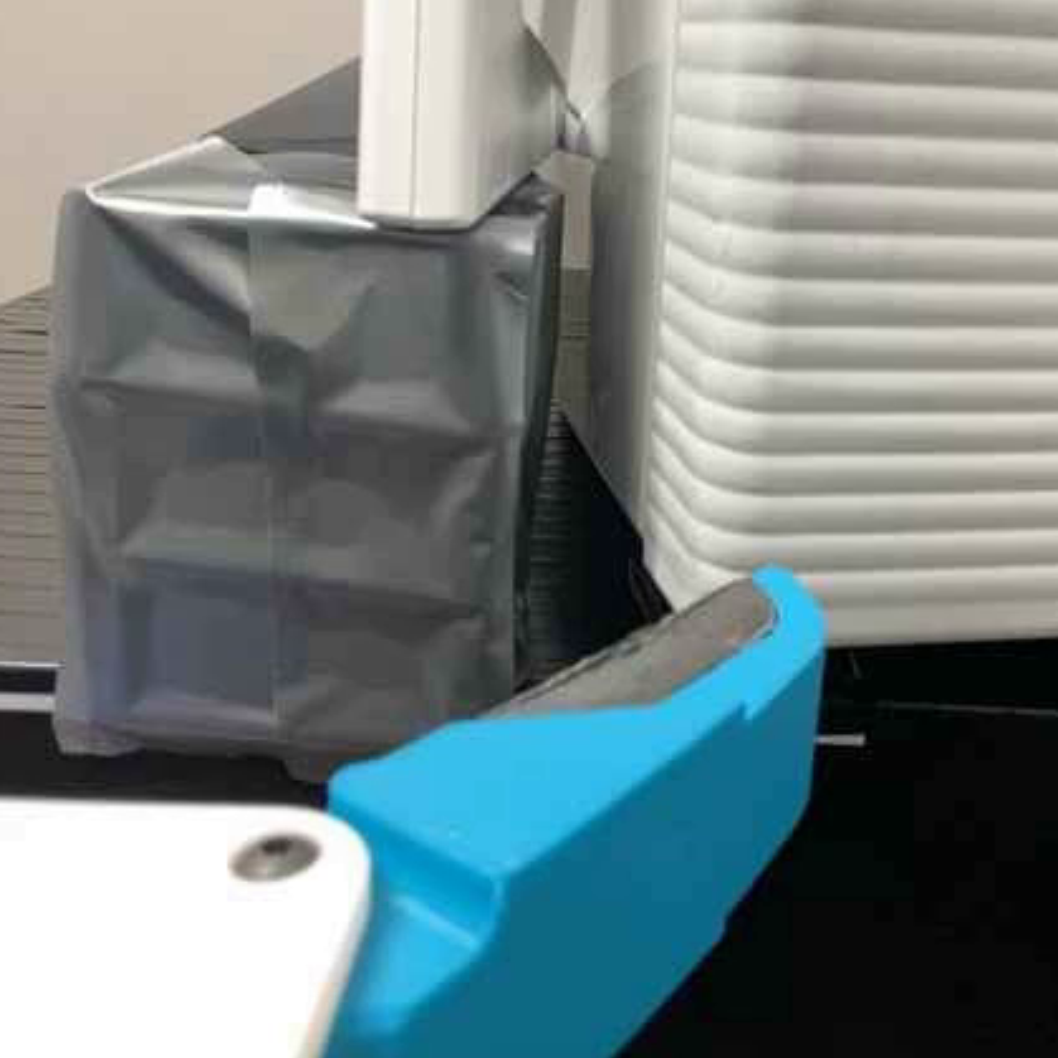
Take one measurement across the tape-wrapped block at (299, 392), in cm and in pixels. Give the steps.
Real span ≈ 12.5 cm
Endpoints: (277, 752), (315, 145)
Span in pixels = √((315 − 277)² + (752 − 145)²) = 608 px
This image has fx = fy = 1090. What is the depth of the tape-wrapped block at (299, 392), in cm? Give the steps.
Distance = focal length × real span ÷ span in pixels = 1090 × 12.5 ÷ 608 = 22.4 cm
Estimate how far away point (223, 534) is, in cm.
21.5
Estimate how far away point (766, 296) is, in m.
0.18
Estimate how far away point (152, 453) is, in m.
0.21
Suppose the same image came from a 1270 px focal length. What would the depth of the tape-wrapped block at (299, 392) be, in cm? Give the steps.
Distance = focal length × real span ÷ span in pixels = 1270 × 12.5 ÷ 608 = 26.1 cm
